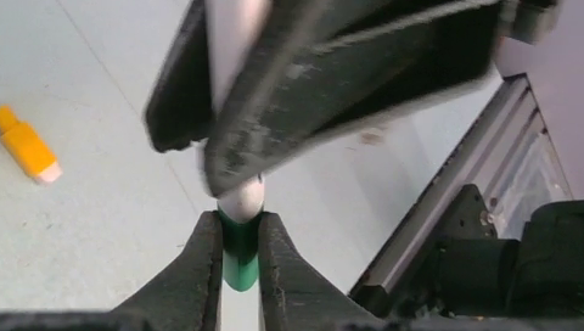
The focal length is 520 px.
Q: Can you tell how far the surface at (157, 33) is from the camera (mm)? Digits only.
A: 301
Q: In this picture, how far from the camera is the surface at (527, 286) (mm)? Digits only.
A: 367
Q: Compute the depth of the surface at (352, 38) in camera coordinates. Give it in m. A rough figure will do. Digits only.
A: 0.11
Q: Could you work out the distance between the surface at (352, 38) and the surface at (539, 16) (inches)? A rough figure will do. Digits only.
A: 2
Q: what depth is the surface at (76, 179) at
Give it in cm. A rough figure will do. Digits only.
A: 26
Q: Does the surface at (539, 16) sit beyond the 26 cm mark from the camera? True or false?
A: false
